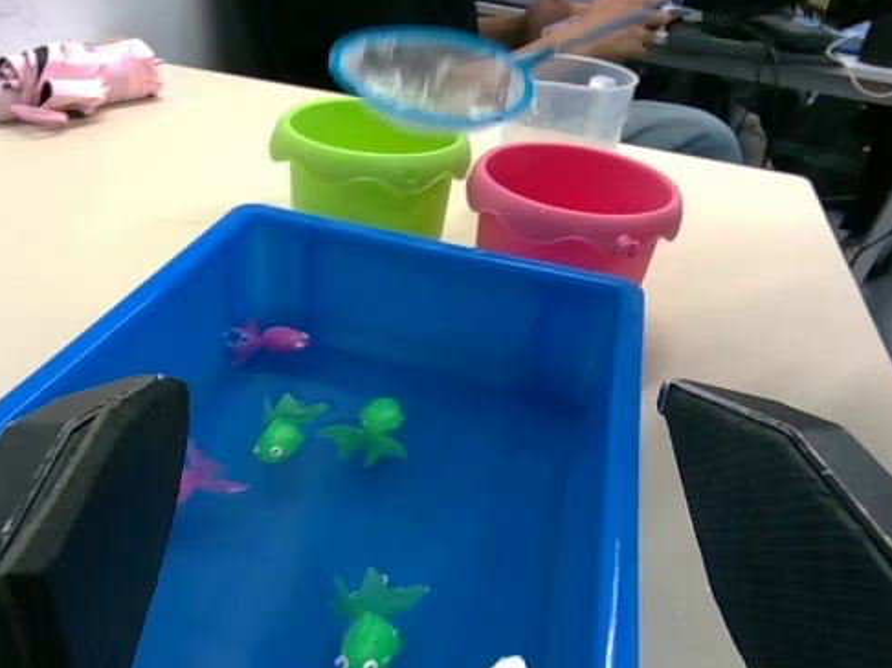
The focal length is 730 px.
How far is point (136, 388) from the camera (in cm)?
8.4
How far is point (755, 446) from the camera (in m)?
0.078
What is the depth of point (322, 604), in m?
0.246
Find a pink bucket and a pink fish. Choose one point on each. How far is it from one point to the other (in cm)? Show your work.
Pink bucket: pixel (624, 197), depth ≈ 42.5 cm
Pink fish: pixel (246, 342), depth ≈ 35.8 cm
Offset across the image ≈ 22.6 cm
Depth offset = 42.5 - 35.8 = 6.7 cm
Straight-line distance = sqrt(offset across the image^2 + depth offset^2) = sqrt(22.6^2 + 6.7^2) = 23.6 cm
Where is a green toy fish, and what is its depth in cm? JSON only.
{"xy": [373, 637], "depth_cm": 22.2}
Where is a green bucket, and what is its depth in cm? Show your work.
Position in the image: (360, 169)
Edges: (272, 143), (450, 182)
Apparent size = sqrt((450 - 272)^2 + (182 - 143)^2) = 182 px
True size ≈ 10.2 cm
Depth = focal length * true size / apparent size = 730 * 10.2 / 182 = 40.9 cm
